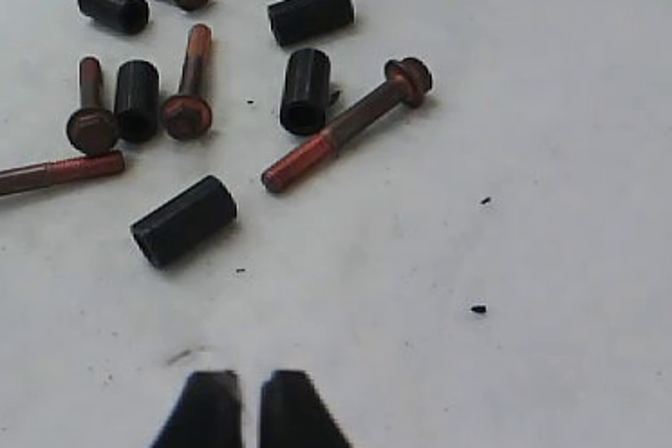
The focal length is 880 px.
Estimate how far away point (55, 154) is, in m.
0.366
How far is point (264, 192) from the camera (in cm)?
32.4
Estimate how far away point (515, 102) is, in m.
0.330
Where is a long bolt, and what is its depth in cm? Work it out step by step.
Position in the image: (409, 85)
Opposite edges: (279, 192), (425, 65)
Apparent span = √((425 − 279)² + (192 − 65)²) = 194 px
Real span ≈ 7.4 cm
Distance = focal length × real span ÷ apparent span = 880 × 7.4 ÷ 194 = 33.6 cm
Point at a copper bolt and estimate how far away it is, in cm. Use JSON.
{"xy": [188, 114], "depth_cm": 34.3}
